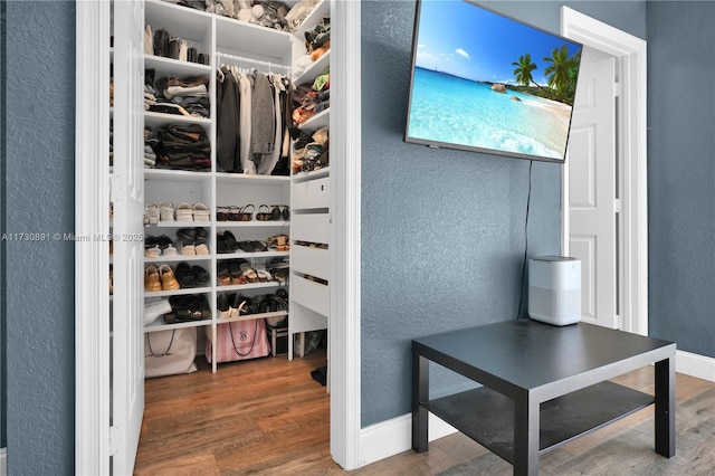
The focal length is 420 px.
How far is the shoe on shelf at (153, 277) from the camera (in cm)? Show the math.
Endpoints: (150, 264), (153, 291)
Actual span: about 16.6 cm
Span in pixels = sqrt((153 - 150)^2 + (291 - 264)^2) = 27 px
Depth = focal length * actual span / span in pixels = 420 * 16.6 / 27 = 258.2 cm
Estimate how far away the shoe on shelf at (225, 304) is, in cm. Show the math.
Endpoints: (223, 292), (224, 318)
Actual span: about 17.0 cm
Span in pixels = sqrt((224 - 223)^2 + (318 - 292)^2) = 26 px
Depth = focal length * actual span / span in pixels = 420 * 17.0 / 26 = 274.6 cm
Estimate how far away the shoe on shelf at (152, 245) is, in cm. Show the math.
Endpoints: (152, 235), (152, 257)
Actual span: about 13.5 cm
Span in pixels = 257 - 235 = 22 px
Depth = focal length * actual span / span in pixels = 420 * 13.5 / 22 = 257.7 cm
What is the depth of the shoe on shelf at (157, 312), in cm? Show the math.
Endpoints: (143, 321), (170, 305)
Actual span: about 18.7 cm
Span in pixels = sqrt((170 - 143)^2 + (321 - 305)^2) = 31 px
Depth = focal length * actual span / span in pixels = 420 * 18.7 / 31 = 253.4 cm
